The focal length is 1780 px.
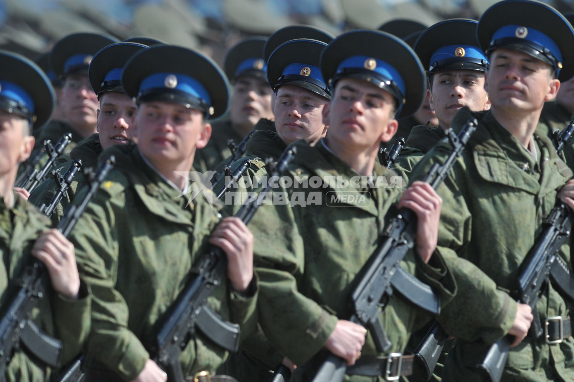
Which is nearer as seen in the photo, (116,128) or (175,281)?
(175,281)

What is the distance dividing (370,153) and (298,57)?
13.2 ft

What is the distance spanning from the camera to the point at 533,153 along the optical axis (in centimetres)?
1251

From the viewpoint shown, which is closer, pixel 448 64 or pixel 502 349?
pixel 502 349

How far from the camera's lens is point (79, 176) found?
14531mm

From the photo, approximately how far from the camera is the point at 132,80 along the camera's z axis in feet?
35.0

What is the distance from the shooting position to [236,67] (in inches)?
975

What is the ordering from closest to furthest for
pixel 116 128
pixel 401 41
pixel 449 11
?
pixel 401 41 < pixel 116 128 < pixel 449 11

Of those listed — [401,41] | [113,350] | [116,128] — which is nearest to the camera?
[113,350]

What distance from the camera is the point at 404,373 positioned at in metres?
11.1

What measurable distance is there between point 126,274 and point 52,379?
14.2 feet

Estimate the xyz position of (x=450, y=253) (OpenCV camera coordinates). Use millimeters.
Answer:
(1062, 407, 11516)

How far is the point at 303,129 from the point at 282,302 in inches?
201

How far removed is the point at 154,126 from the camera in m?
10.2

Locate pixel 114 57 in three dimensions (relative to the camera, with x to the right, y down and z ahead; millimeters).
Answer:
(-1391, -1076, 14352)

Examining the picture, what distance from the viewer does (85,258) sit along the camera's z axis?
31.1 ft

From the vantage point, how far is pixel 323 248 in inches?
420

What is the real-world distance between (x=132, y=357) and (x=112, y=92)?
202 inches

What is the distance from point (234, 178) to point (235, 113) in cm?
883

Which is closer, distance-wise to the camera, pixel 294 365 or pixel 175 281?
pixel 175 281

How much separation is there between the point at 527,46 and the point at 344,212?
6.91 ft

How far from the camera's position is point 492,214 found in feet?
38.4

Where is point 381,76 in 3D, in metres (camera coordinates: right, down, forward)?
(0.59, -0.71, 11.07)
